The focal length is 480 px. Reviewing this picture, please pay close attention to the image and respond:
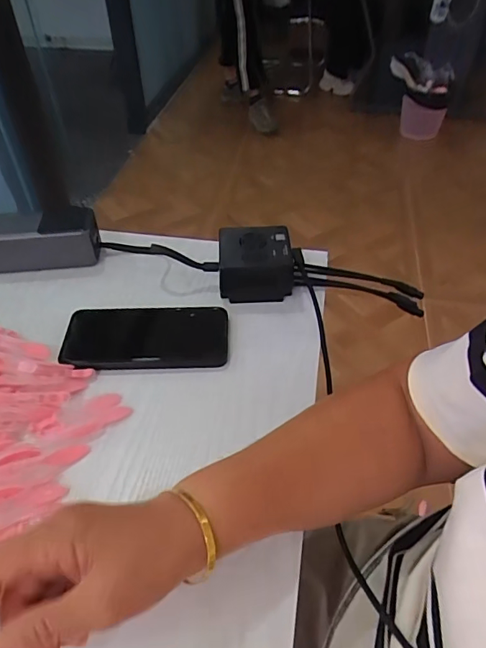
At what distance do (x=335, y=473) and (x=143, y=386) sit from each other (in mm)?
199

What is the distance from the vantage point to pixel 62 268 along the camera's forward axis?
564 mm

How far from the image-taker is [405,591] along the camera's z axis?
0.326m

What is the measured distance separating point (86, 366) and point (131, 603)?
0.803 feet

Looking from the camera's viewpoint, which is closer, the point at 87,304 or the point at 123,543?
the point at 123,543

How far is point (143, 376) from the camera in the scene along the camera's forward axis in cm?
44.6

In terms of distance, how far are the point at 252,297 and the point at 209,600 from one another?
29.5 cm

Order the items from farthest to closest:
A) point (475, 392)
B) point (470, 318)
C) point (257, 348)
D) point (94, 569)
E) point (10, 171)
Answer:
point (470, 318) > point (10, 171) > point (257, 348) > point (475, 392) > point (94, 569)

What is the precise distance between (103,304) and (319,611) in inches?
14.34

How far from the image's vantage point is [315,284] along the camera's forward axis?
1.765ft

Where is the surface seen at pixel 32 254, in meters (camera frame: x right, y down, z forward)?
(-0.239, -0.079, 0.545)

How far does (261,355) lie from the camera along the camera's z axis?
18.35 inches

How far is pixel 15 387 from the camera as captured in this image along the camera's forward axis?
417 millimetres

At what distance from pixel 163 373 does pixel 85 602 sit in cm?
23.1

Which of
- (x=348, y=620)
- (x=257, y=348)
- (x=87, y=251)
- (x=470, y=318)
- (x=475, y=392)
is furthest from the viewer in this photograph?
(x=470, y=318)

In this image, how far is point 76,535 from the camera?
0.821ft

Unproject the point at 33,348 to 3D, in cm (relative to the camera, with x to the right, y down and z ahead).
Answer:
(-19.6, 2.3, 45.0)

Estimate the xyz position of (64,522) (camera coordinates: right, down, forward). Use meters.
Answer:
(-0.094, 0.105, 0.254)

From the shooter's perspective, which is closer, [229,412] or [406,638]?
[406,638]

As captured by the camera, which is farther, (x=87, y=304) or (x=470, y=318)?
(x=470, y=318)

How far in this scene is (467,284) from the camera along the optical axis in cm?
186.1

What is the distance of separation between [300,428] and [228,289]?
0.680ft

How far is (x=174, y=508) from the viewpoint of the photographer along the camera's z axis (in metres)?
0.284
